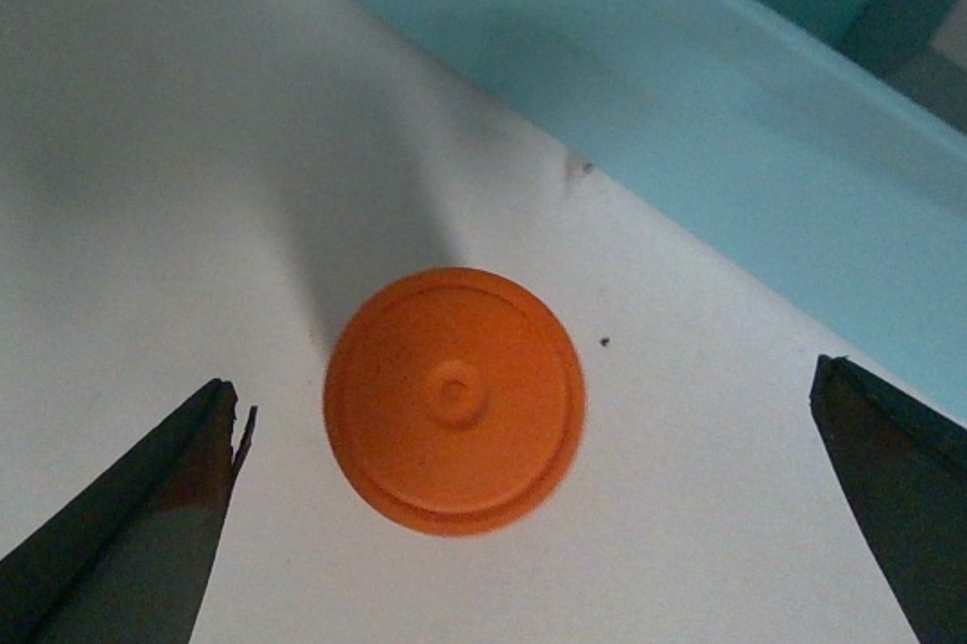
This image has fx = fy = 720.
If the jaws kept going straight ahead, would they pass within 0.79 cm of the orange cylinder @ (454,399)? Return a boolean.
false
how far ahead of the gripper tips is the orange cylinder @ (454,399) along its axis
Roughly 16 mm ahead of the tips.
